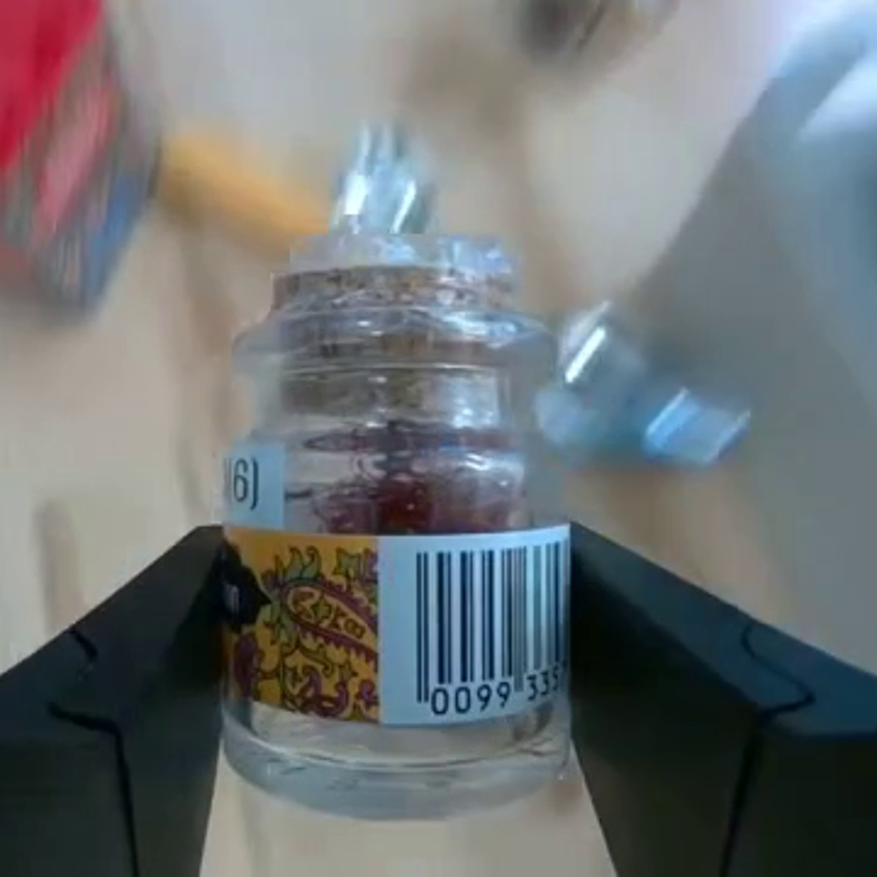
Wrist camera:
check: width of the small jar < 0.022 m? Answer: no
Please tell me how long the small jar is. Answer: 0.061 m
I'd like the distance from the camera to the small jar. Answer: 0.079 m
